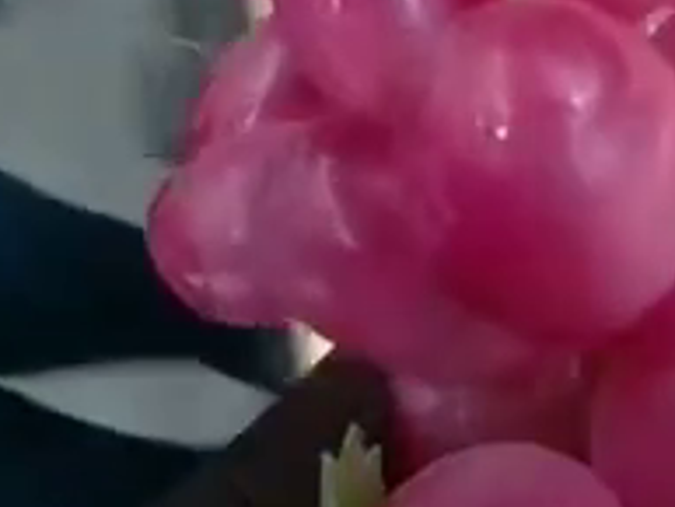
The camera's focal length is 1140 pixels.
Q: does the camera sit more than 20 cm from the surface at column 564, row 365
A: No
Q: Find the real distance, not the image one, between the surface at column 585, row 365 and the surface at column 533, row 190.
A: 1.5 cm
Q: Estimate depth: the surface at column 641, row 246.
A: 6.6 cm
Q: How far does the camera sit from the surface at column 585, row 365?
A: 7.4 cm
